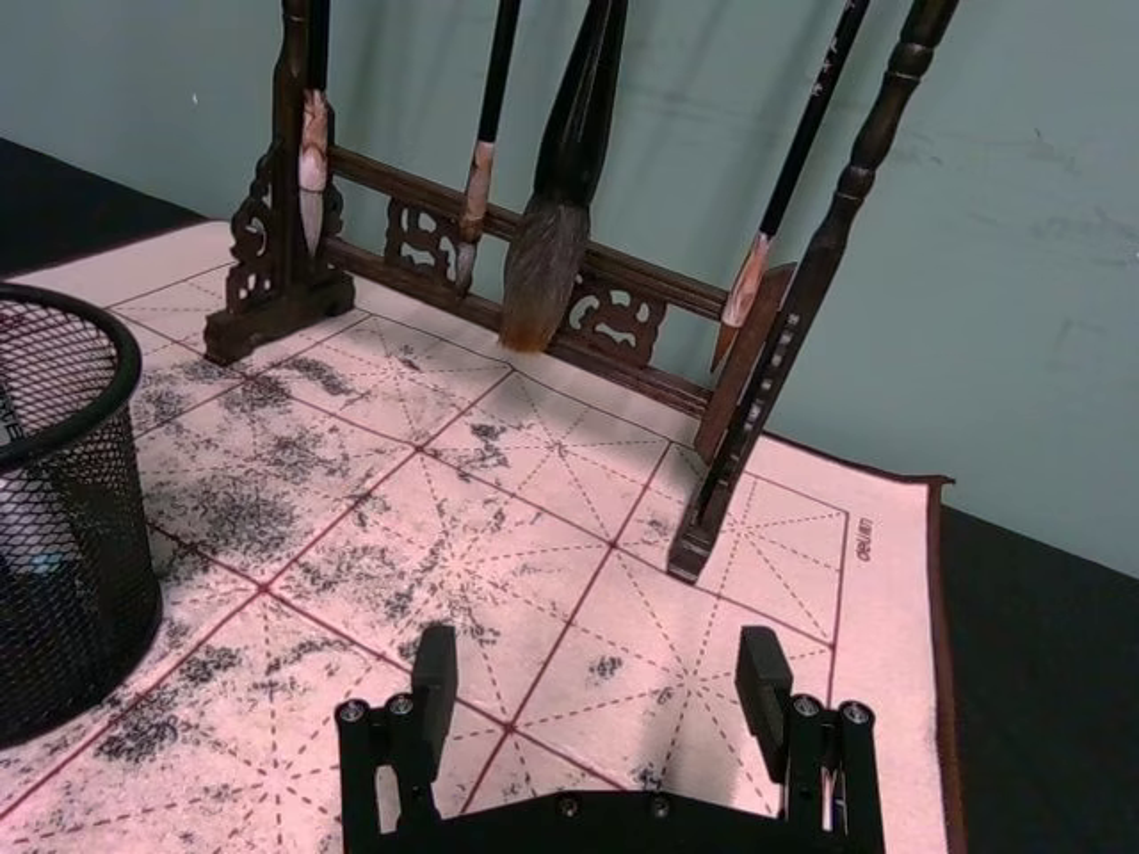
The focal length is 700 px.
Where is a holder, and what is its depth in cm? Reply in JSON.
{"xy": [63, 534], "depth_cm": 17.2}
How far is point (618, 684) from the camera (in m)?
0.249
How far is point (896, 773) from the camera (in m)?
0.241
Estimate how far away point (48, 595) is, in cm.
17.7
